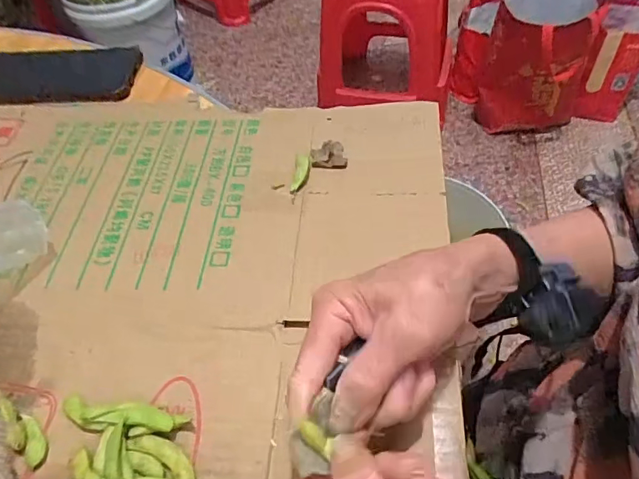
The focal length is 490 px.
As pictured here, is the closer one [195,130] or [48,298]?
[48,298]

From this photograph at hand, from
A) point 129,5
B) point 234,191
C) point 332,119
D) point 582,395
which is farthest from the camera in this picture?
point 129,5

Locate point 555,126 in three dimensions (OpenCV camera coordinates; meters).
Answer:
(0.682, -0.327, 1.362)

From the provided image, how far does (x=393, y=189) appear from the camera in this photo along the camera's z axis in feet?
1.304

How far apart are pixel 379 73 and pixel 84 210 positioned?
1466 mm

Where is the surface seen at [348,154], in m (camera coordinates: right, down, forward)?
(0.026, -0.074, 0.429)

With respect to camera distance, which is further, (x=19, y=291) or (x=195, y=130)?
(x=195, y=130)

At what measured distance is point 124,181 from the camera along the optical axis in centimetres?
43.8

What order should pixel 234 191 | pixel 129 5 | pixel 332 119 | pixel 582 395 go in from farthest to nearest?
1. pixel 129 5
2. pixel 332 119
3. pixel 234 191
4. pixel 582 395

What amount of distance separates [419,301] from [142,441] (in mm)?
189

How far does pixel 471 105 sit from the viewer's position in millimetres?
1446

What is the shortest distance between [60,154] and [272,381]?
30.0cm

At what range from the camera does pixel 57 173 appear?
45.3cm

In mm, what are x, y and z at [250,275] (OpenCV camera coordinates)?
(-51, 27, 369)

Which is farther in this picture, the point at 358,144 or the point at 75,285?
the point at 358,144

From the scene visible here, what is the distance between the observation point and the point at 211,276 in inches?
14.59

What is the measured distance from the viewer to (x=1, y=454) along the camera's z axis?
31.6 cm

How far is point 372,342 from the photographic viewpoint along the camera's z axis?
0.245 meters

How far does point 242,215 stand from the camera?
0.401 metres

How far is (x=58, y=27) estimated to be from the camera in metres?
2.020

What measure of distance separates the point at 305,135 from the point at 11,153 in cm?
26.9

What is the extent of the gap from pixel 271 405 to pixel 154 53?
1360mm

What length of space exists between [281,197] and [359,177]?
0.220 feet
